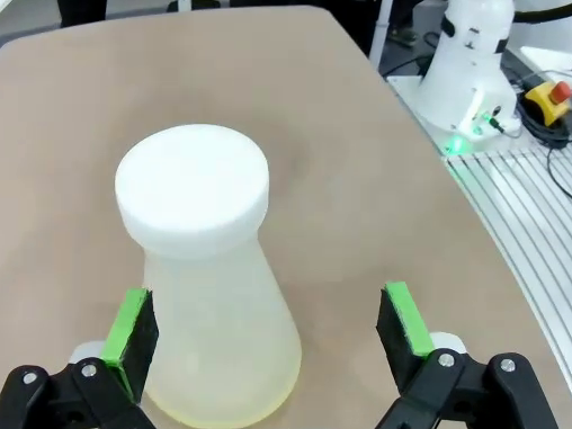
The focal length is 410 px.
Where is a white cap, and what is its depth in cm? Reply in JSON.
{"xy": [191, 184], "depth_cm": 12.4}
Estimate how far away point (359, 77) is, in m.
0.518
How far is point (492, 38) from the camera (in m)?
0.533
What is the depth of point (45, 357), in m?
0.238
